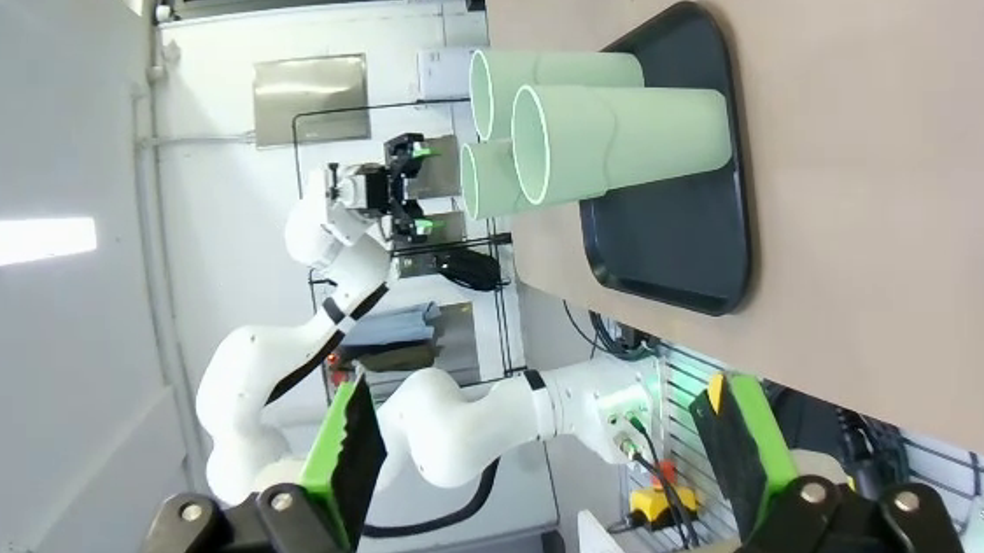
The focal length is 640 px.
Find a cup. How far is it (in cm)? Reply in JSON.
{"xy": [587, 142], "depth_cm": 42.8}
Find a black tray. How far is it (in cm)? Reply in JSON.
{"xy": [664, 242], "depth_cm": 61.1}
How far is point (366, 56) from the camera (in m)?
4.279
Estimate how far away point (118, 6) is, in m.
3.211
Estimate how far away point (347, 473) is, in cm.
12.1
